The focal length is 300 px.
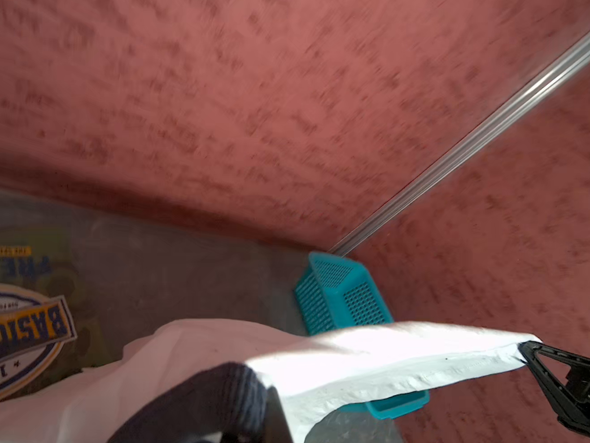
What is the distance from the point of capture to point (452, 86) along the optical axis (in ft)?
2.16

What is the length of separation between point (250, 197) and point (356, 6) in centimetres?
37.7

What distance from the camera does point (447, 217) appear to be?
2.755 ft

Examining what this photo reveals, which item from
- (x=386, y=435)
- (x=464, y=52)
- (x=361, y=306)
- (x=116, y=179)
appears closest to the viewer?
(x=116, y=179)

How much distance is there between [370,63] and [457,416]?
0.74m

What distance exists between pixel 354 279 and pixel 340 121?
448 millimetres

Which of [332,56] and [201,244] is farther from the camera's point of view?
[201,244]

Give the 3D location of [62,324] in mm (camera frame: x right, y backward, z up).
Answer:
(-301, -350, -125)

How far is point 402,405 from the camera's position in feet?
2.07

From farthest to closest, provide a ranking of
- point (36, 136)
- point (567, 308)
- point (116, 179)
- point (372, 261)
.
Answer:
point (372, 261) → point (567, 308) → point (116, 179) → point (36, 136)

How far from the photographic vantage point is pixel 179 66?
42.3 cm

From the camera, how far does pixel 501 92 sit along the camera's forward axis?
2.403 feet

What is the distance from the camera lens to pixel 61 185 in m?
0.48

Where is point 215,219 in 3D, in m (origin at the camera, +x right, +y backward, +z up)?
(-0.192, -0.696, 0.005)

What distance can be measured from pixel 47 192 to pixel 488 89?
89.3cm

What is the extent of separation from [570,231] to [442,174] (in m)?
0.27

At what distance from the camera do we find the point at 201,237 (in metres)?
0.67

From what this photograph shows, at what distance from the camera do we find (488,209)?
0.78 metres

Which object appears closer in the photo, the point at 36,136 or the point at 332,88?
the point at 36,136

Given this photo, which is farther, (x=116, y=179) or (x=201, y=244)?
(x=201, y=244)

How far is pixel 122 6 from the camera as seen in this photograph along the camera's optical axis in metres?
0.35

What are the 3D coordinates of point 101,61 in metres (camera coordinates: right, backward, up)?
(-0.259, -0.378, 0.199)

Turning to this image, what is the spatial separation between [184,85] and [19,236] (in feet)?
1.02
